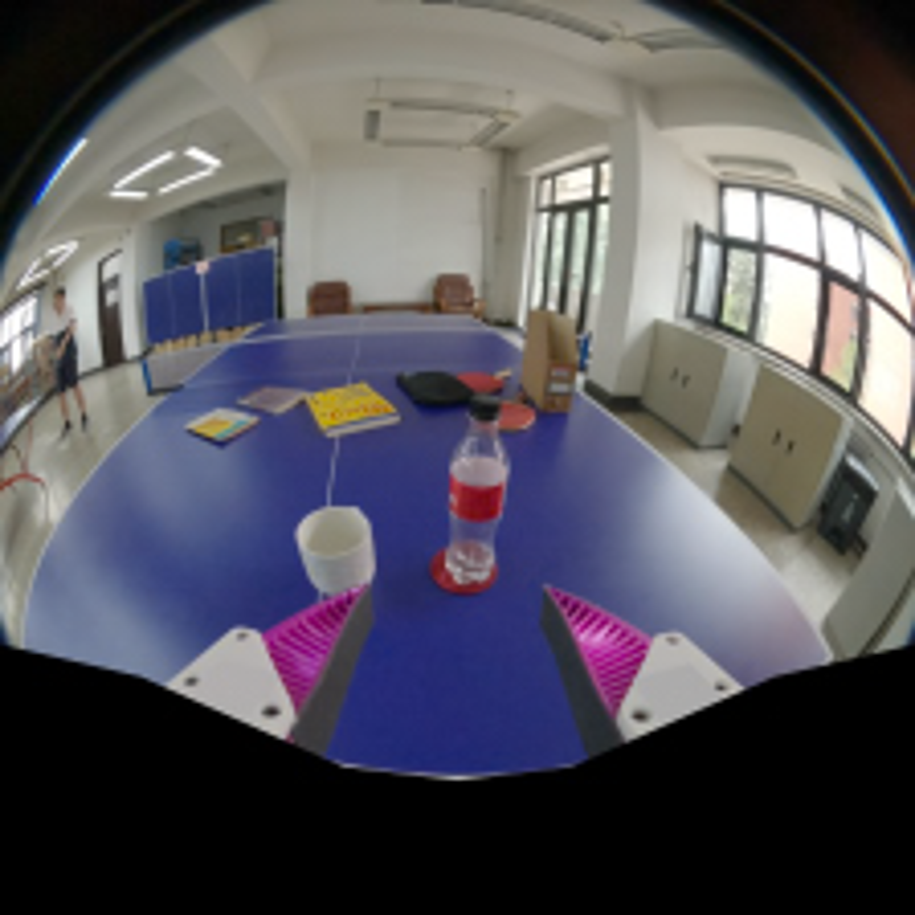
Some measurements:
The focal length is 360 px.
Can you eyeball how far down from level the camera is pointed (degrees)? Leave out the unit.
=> 31
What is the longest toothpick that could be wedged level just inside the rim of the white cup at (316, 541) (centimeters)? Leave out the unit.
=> 8.2
